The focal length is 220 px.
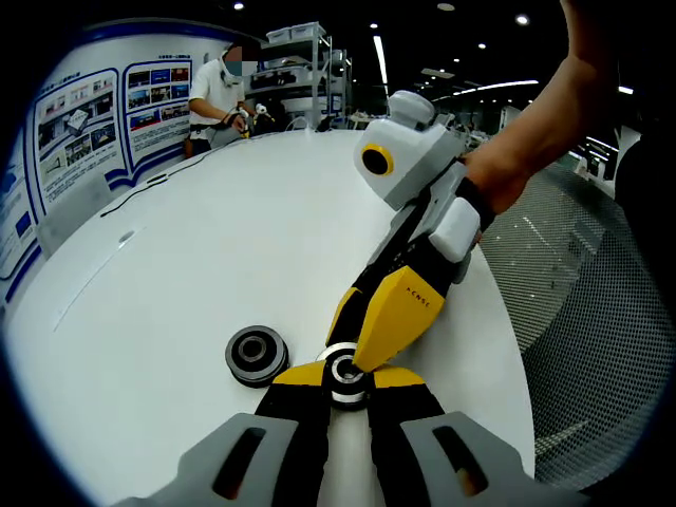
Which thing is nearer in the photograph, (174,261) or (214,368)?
(214,368)

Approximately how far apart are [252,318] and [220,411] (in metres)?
0.082

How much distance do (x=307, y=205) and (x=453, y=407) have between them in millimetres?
321

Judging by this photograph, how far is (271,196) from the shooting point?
1.230 feet

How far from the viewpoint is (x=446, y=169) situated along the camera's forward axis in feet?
0.438

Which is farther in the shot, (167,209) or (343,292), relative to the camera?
(167,209)

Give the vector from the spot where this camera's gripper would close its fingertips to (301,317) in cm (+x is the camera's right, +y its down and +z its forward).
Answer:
(-3.7, -1.2, 5.8)

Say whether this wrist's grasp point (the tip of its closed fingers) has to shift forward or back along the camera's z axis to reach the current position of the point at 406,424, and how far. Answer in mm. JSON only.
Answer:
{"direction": "back", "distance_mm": 58}

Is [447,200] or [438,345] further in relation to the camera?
[438,345]

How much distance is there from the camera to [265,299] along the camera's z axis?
0.187 metres

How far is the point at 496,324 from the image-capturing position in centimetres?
16.1

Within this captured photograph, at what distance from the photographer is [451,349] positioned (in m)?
0.147

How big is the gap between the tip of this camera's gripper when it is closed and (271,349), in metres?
0.051

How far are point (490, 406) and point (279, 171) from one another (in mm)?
578

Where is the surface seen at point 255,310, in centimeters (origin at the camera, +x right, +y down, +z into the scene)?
(-7.5, 4.3, 17.7)

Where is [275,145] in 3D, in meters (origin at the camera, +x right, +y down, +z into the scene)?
(-0.313, -0.526, 0.899)

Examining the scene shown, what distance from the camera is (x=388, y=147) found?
0.469ft

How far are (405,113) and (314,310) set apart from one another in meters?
0.172

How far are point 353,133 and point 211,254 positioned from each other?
125.1 centimetres

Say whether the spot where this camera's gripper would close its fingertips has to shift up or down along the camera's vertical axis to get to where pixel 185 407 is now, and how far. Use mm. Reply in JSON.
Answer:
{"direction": "down", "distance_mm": 44}

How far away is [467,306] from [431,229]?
12.1cm

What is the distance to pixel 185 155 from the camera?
72.75 inches

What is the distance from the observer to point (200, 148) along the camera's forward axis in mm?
1160

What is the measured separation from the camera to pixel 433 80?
11.934 feet

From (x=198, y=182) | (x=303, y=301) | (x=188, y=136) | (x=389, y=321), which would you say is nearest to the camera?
(x=389, y=321)

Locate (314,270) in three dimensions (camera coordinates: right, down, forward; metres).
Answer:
(-0.029, 0.011, 0.219)

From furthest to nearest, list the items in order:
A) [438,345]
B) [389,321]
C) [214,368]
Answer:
[438,345], [214,368], [389,321]
